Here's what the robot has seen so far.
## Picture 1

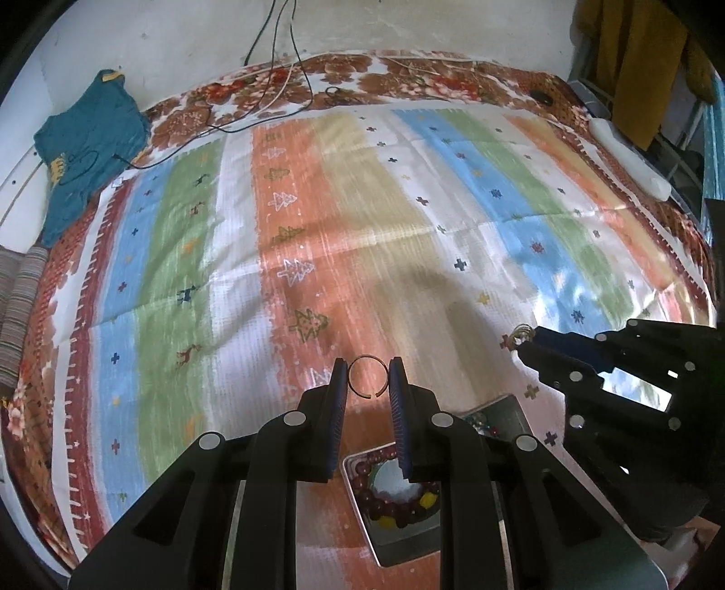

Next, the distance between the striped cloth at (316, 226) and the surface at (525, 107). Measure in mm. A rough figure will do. Approx. 830 mm.
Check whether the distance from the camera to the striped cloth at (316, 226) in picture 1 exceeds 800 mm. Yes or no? No.
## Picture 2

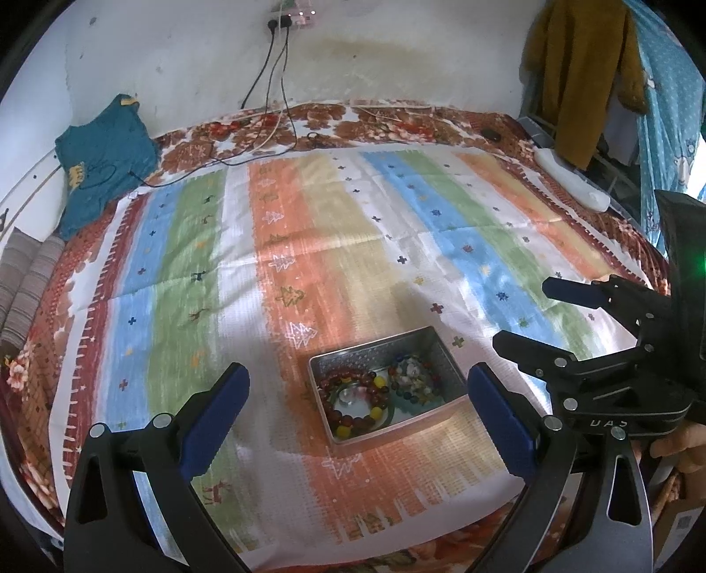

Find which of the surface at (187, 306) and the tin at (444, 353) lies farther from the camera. The surface at (187, 306).
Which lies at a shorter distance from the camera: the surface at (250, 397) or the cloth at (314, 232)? The surface at (250, 397).
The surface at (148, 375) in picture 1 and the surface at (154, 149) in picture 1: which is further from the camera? The surface at (154, 149) in picture 1.
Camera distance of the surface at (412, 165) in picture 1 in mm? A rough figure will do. Approx. 416 mm.
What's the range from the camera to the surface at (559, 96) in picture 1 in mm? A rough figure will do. Approx. 644 mm.
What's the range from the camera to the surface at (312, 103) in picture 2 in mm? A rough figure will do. Approx. 839 mm.
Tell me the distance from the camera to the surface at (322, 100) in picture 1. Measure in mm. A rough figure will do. Approx. 552 mm.
